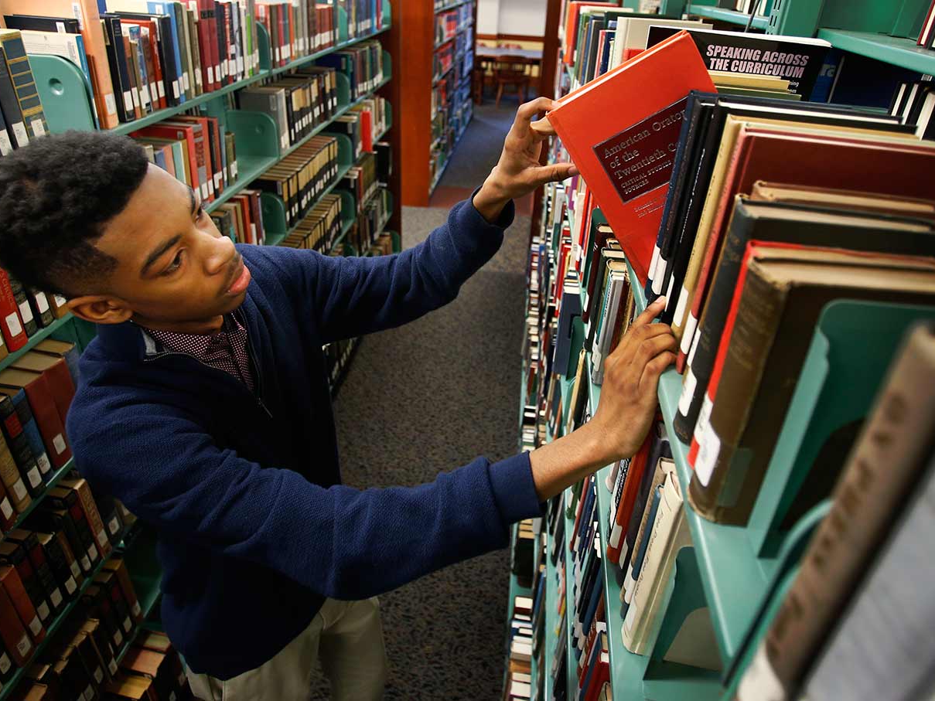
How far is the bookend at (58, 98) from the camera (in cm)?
147.9
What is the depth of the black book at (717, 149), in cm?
67.1
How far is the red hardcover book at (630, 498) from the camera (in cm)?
96.9
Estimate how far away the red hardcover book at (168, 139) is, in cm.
207.0
